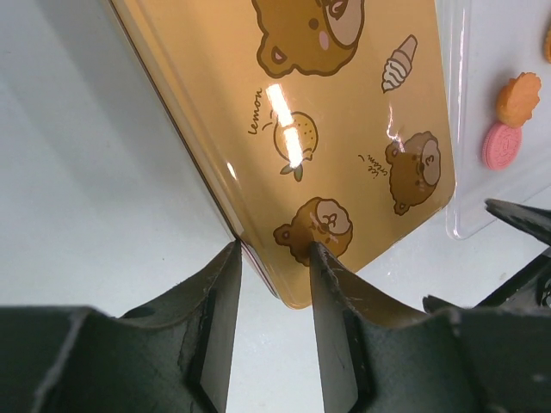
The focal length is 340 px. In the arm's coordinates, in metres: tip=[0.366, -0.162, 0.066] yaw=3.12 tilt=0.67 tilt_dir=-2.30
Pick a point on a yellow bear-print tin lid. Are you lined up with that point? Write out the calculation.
Yellow bear-print tin lid: at (305, 103)
Spot straight below the gripper: (274, 249)
Offset right in the image: about 0.015 m
Offset up in the image: about 0.061 m
Image right, in the arm's axes = (cos(yaw), sin(yaw)) = (cos(3.12), sin(3.12)) = (-1.000, 0.022)
Image up, in the arm's axes = (-sin(yaw), cos(yaw)) = (-0.022, -1.000)
Move = offset right * image right + offset up * image up = 0.015 * (-1.000, 0.022) + 0.061 * (-0.022, -1.000) = (-0.016, -0.061) m
New position = tip + move = (0.366, -0.162) + (-0.016, -0.061) = (0.350, -0.223) m
Distance to move = sqrt((-0.016)^2 + (-0.061)^2) = 0.063 m
Lined up (within 0.02 m)? 0.063 >= 0.02, so no
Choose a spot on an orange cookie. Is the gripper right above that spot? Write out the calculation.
Orange cookie: at (517, 99)
Spot straight below the gripper: (274, 249)
Offset right in the image: about 0.242 m
Offset up in the image: about 0.051 m
Image right, in the arm's axes = (cos(yaw), sin(yaw)) = (cos(3.12), sin(3.12)) = (-1.000, 0.022)
Image up, in the arm's axes = (-sin(yaw), cos(yaw)) = (-0.022, -1.000)
Move = offset right * image right + offset up * image up = 0.242 * (-1.000, 0.022) + 0.051 * (-0.022, -1.000) = (-0.243, -0.046) m
New position = tip + move = (0.366, -0.162) + (-0.243, -0.046) = (0.123, -0.208) m
Distance to move = sqrt((-0.243)^2 + (-0.046)^2) = 0.247 m
Lined up (within 0.02 m)? 0.247 >= 0.02, so no
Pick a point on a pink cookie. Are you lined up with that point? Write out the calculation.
Pink cookie: at (504, 139)
Spot straight below the gripper: (274, 249)
Offset right in the image: about 0.252 m
Offset up in the image: about 0.016 m
Image right, in the arm's axes = (cos(yaw), sin(yaw)) = (cos(3.12), sin(3.12)) = (-1.000, 0.022)
Image up, in the arm's axes = (-sin(yaw), cos(yaw)) = (-0.022, -1.000)
Move = offset right * image right + offset up * image up = 0.252 * (-1.000, 0.022) + 0.016 * (-0.022, -1.000) = (-0.252, -0.010) m
New position = tip + move = (0.366, -0.162) + (-0.252, -0.010) = (0.114, -0.172) m
Distance to move = sqrt((-0.252)^2 + (-0.010)^2) = 0.252 m
Lined up (within 0.02 m)? 0.252 >= 0.02, so no
